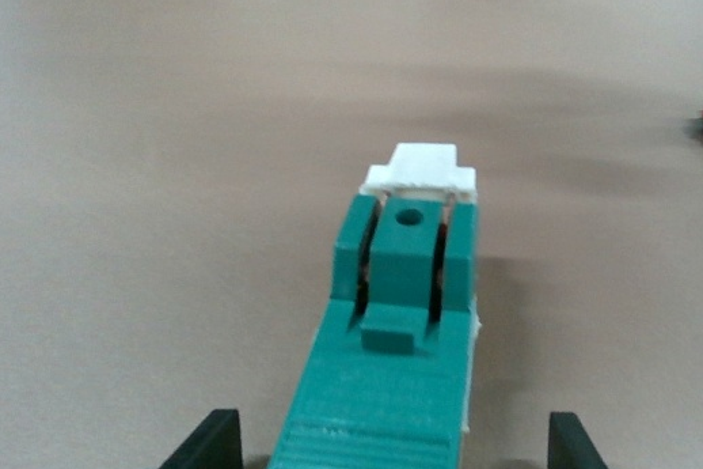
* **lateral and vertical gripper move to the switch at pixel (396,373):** 2mm right, 30mm up
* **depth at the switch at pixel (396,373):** 138mm
